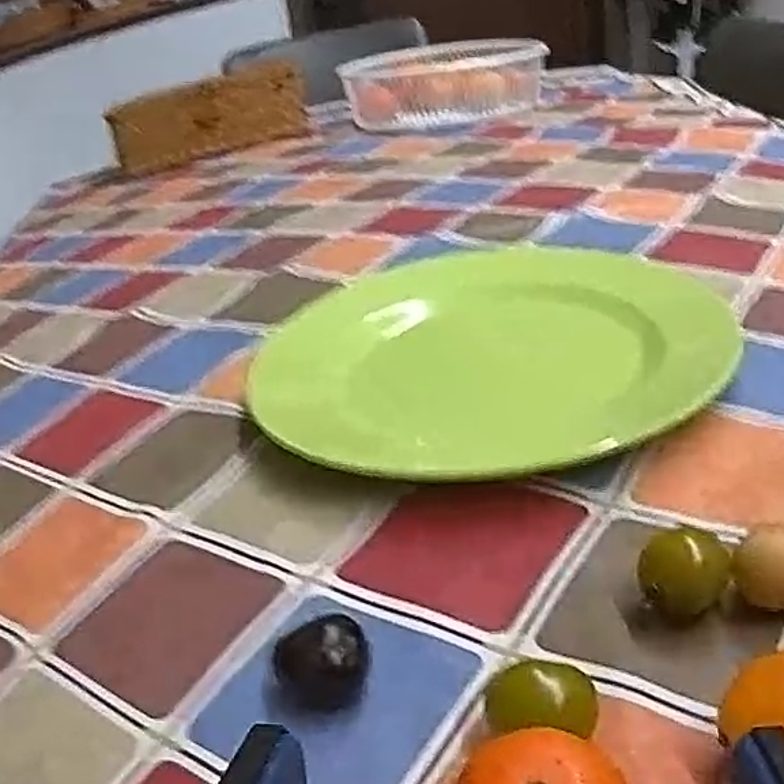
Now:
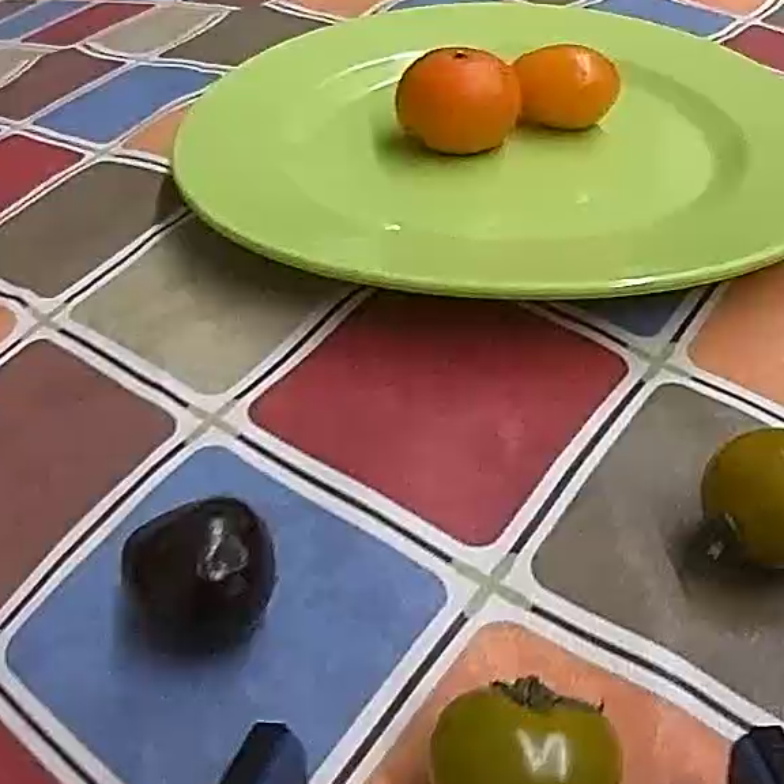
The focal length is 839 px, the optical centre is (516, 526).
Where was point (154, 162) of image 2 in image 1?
[228, 408]
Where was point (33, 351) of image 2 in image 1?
[168, 548]
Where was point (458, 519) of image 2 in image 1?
[484, 618]
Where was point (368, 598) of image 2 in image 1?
[431, 670]
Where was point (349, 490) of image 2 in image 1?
[410, 611]
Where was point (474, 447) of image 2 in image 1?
[491, 574]
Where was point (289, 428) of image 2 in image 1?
[365, 578]
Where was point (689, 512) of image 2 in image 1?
[634, 592]
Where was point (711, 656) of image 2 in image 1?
[657, 674]
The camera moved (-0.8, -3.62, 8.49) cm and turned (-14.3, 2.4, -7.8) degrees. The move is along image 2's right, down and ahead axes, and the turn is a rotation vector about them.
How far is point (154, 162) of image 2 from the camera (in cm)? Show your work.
Match in image 1: (228, 408)
Lens distortion: too large to triangulate
Estimated depth ≈ 25.8 cm
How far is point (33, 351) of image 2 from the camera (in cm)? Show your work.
Match in image 1: (168, 548)
Lens distortion: too large to triangulate
Estimated depth ≈ 19.6 cm
